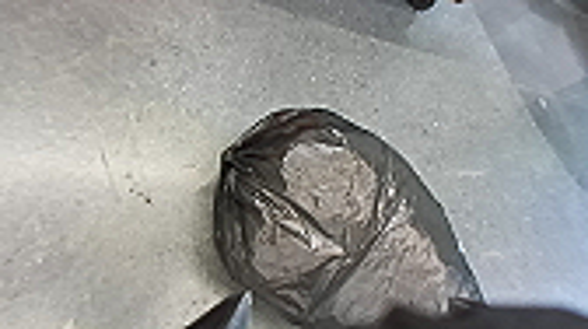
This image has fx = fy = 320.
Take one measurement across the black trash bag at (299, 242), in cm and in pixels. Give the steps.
Real size ≈ 25.9 cm
Edges: (233, 274), (420, 186)
Apparent size = √((420 − 233)² + (274 − 186)²) = 207 px
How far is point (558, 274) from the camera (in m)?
0.936
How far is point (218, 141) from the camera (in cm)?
55.7
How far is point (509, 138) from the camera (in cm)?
104.8
